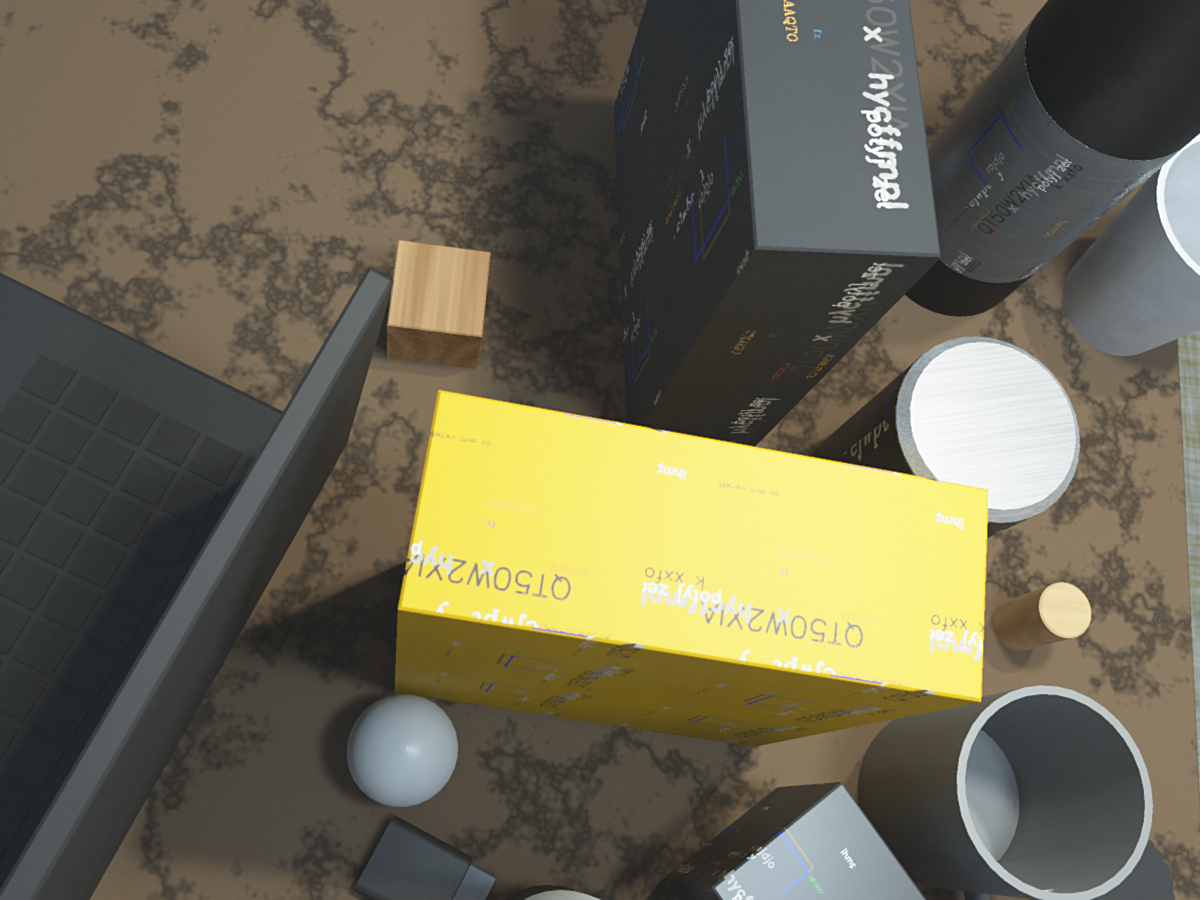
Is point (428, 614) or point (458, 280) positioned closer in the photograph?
point (428, 614)

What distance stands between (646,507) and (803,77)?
151mm

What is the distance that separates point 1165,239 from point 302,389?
375 mm

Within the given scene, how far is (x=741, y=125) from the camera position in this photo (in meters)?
0.374

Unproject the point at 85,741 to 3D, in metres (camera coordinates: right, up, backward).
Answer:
(-0.196, -0.111, -0.467)

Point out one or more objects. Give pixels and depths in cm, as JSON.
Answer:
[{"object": "ball", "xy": [402, 750], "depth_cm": 45.6}, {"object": "can", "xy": [971, 427], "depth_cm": 45.8}]

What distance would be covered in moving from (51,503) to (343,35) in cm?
25.9

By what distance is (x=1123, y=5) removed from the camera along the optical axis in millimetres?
412

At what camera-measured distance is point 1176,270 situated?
0.518 metres

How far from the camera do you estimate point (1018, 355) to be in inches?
18.52

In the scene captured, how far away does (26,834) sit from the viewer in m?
0.455

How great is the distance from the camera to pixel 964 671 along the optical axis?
322 mm

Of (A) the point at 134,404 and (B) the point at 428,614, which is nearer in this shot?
(B) the point at 428,614

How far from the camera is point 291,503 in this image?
1.319 feet

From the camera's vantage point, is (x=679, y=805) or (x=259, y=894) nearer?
(x=259, y=894)

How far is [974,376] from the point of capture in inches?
18.29

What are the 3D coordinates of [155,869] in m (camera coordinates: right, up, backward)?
(-0.171, -0.161, -0.470)

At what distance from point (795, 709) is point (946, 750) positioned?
0.094 meters
